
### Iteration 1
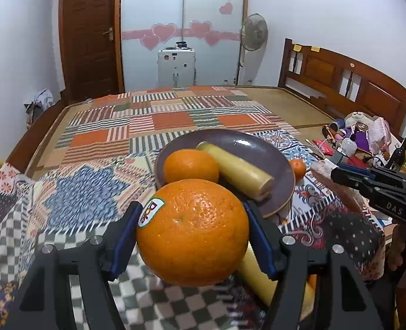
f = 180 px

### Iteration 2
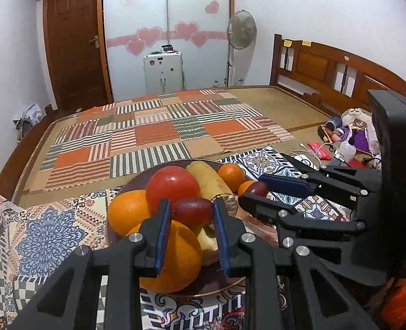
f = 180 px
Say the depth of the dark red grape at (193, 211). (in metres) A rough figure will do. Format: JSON {"estimate_m": 0.1}
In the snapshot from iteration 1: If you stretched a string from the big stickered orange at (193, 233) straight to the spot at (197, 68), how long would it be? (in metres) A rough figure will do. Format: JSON {"estimate_m": 2.2}
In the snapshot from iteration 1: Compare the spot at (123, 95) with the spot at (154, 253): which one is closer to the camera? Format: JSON {"estimate": "spot at (154, 253)"}
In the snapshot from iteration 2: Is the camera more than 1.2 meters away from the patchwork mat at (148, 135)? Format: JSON {"estimate": false}
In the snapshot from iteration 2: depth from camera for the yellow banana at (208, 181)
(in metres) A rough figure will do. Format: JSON {"estimate_m": 0.2}
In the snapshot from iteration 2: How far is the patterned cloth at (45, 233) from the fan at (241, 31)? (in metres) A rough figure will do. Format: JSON {"estimate_m": 1.9}
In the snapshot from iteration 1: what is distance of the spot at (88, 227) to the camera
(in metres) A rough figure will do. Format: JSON {"estimate_m": 0.2}
